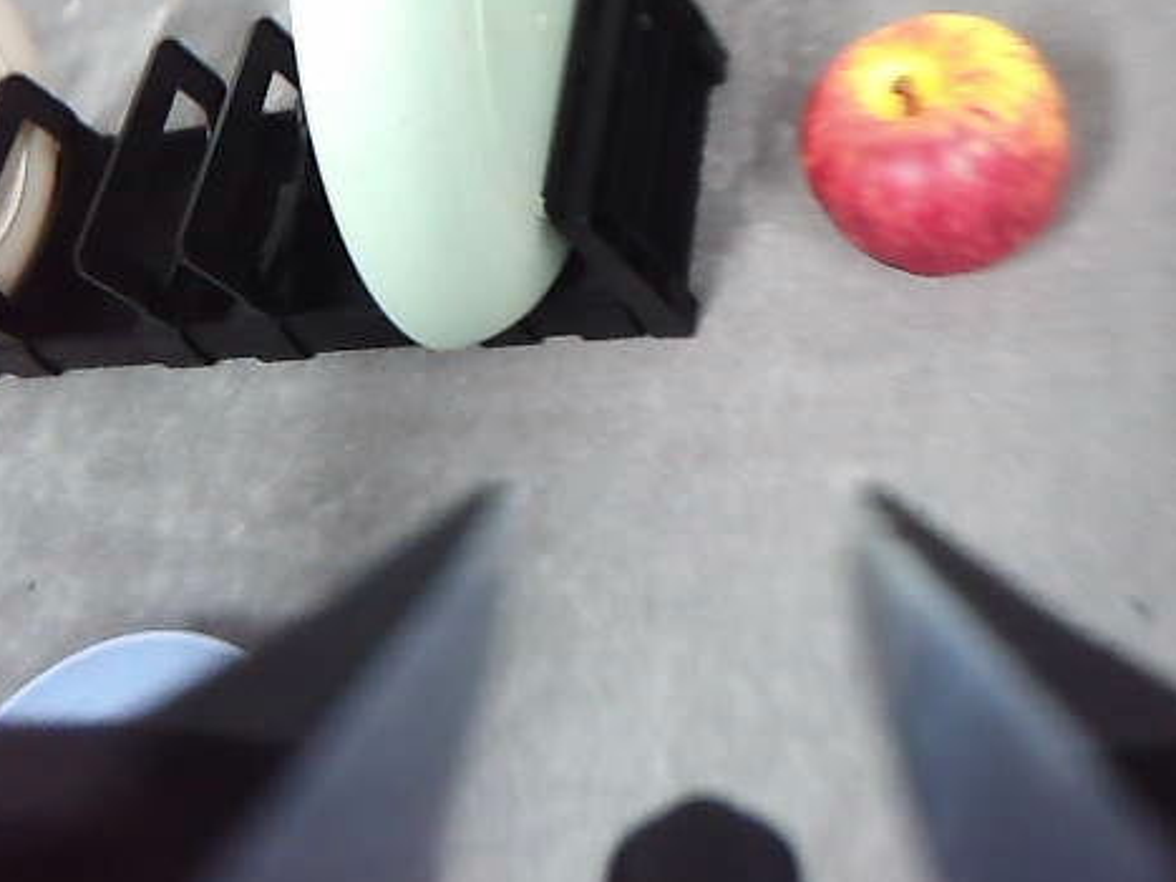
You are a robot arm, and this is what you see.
<question>Would a gripper nudging the apple straight to the image's closest side edge push it right or left?</question>
<answer>right</answer>
<question>Suppose a fan blew on the apple from the side that faces the centre of the picture. Which way would it get pushed, left or right?</question>
<answer>right</answer>
